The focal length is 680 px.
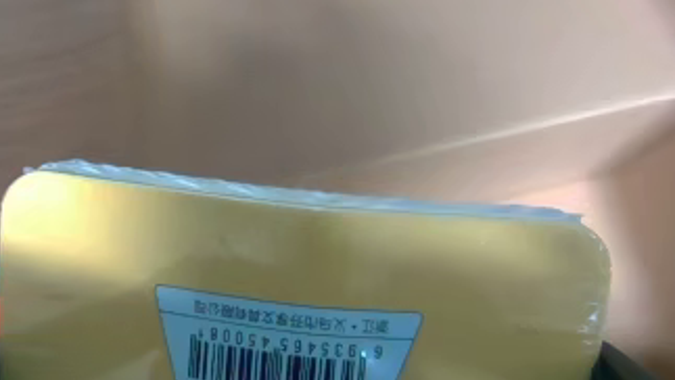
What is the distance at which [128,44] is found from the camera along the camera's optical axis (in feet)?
1.124

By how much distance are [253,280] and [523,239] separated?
0.108 ft

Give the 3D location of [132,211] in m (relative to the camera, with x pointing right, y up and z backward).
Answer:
(-0.026, -0.003, -0.085)

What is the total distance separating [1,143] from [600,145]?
276 millimetres

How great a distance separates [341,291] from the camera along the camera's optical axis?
0.084 m

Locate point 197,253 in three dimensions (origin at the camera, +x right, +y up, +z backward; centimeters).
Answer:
(-1.8, -0.8, -8.5)

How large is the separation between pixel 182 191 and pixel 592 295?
0.167 ft

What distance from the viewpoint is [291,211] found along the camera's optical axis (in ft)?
0.276

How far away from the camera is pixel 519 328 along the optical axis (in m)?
0.084

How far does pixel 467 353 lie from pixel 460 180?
8.23 inches

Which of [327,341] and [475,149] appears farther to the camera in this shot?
[475,149]

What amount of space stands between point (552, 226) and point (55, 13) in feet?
1.084

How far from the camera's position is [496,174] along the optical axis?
293 millimetres

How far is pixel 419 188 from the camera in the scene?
0.950ft

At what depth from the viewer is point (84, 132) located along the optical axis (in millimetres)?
329

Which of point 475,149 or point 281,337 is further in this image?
point 475,149

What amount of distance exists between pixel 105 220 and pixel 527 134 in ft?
0.648

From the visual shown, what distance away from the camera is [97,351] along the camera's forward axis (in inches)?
3.38

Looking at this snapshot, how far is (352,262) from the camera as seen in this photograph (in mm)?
84

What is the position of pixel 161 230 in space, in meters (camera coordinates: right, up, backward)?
(-0.022, -0.005, -0.085)
